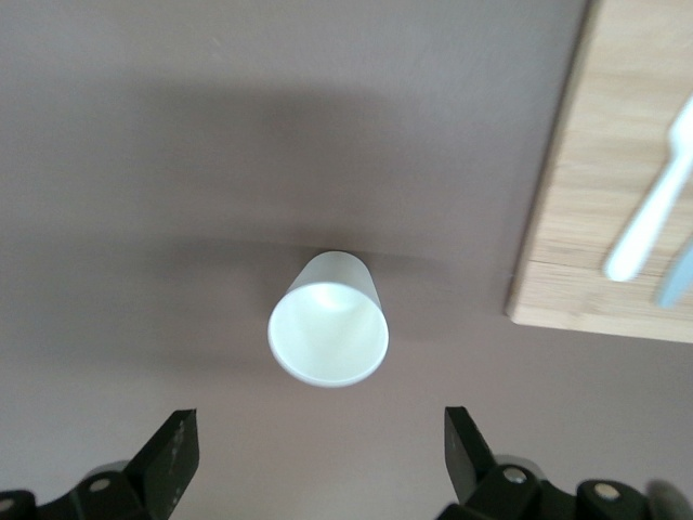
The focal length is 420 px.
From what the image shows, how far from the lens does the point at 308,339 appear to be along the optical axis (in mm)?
301

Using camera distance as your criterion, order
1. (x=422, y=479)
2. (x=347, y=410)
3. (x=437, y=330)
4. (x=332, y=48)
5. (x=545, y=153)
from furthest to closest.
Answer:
1. (x=422, y=479)
2. (x=347, y=410)
3. (x=437, y=330)
4. (x=545, y=153)
5. (x=332, y=48)

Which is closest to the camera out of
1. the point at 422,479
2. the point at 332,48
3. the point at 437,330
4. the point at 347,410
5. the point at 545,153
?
the point at 332,48

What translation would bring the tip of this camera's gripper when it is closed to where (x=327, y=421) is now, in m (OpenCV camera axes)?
(-0.009, 0.088, 0.222)

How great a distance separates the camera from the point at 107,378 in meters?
0.375

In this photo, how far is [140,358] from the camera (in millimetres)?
365

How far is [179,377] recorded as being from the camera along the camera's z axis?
14.64 inches

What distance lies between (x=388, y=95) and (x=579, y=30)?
125 mm

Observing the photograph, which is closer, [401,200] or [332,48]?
[332,48]

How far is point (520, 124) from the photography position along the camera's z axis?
282 mm

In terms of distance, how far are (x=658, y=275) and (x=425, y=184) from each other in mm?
191

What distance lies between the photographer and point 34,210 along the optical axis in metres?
0.316

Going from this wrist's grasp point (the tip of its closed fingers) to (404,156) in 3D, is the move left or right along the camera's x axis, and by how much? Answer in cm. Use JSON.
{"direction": "right", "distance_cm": 4.9}

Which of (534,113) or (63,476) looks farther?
(63,476)

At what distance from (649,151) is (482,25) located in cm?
14.0

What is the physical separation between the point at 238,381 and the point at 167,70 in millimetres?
253

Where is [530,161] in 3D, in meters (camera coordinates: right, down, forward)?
(0.127, -0.070, 0.292)

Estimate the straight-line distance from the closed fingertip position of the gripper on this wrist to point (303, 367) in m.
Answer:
0.124

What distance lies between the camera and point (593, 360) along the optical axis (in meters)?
0.352

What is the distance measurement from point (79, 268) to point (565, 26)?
391 millimetres

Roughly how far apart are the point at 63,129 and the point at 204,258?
13.1cm

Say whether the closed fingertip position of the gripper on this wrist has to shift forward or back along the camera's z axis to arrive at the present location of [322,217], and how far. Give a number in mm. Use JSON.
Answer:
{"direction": "forward", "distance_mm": 148}

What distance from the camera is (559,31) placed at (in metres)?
0.261

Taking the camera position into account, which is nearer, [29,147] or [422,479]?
[29,147]

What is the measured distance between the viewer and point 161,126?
290 mm

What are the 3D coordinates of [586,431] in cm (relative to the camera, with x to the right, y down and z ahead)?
(21.8, 15.6, 38.2)

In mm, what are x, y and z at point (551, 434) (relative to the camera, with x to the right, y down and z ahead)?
(187, 160, 384)
